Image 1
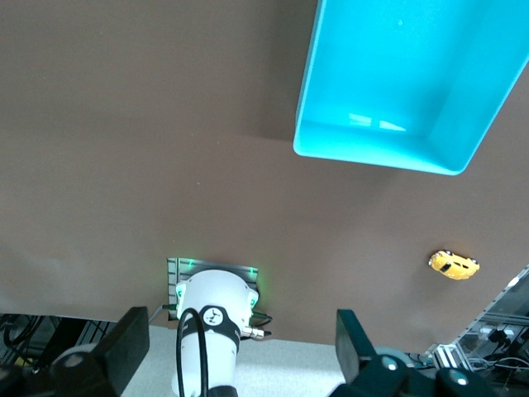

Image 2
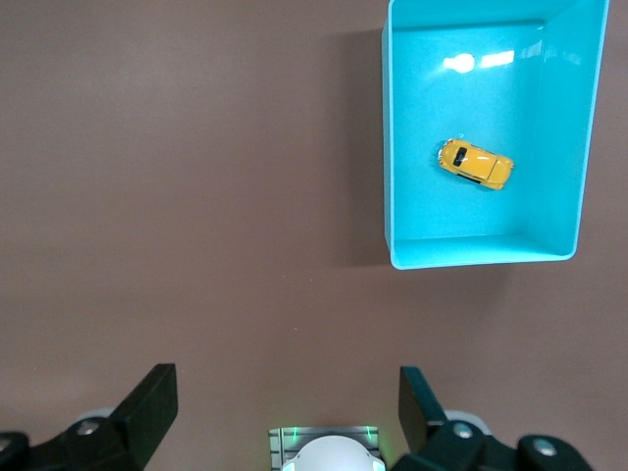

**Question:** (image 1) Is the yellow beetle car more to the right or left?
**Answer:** right

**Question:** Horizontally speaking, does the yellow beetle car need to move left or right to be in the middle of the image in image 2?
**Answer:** left

